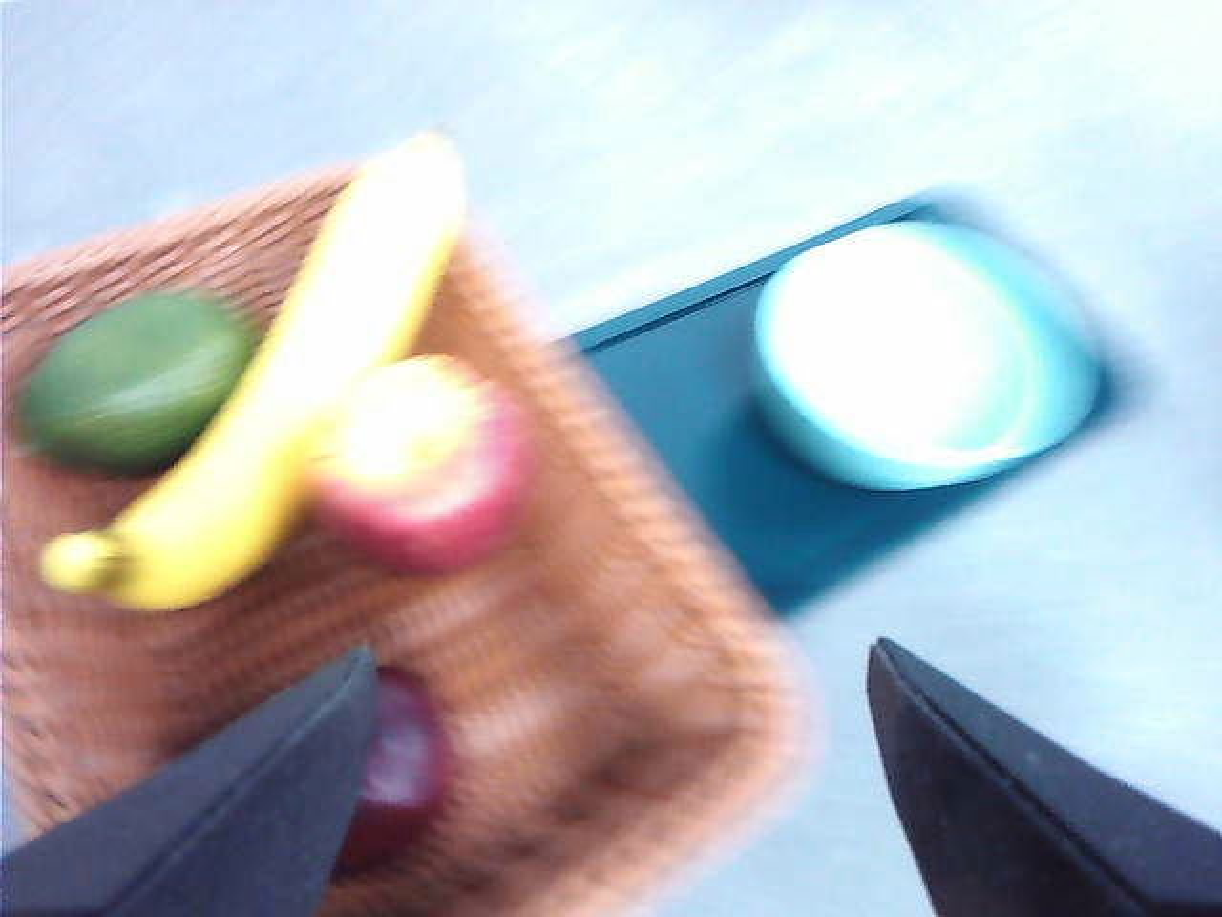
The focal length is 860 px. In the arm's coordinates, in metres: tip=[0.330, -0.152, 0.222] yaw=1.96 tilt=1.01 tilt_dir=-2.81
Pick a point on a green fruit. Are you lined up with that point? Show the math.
Green fruit: at (132, 375)
Spot straight below the gripper: (588, 883)
Gap right in the picture ≈ -0.161 m
Gap up in the picture ≈ 0.157 m
Picture right, in the arm's axes = (cos(yaw), sin(yaw)) = (cos(1.96), sin(1.96)) = (-0.379, 0.925)
Picture up, in the arm's axes = (-sin(yaw), cos(yaw)) = (-0.925, -0.379)
Move = gap right × picture right + gap up × picture up = -0.161 × (-0.379, 0.925) + 0.157 × (-0.925, -0.379) = (-0.084, -0.208) m
Goal = tip + move = (0.330, -0.152) + (-0.084, -0.208) = (0.246, -0.360) m
Distance to move = √((-0.084)² + (-0.208)²) = 0.224 m
Lined up (within 0.02 m)? 0.224 ≥ 0.02, so no
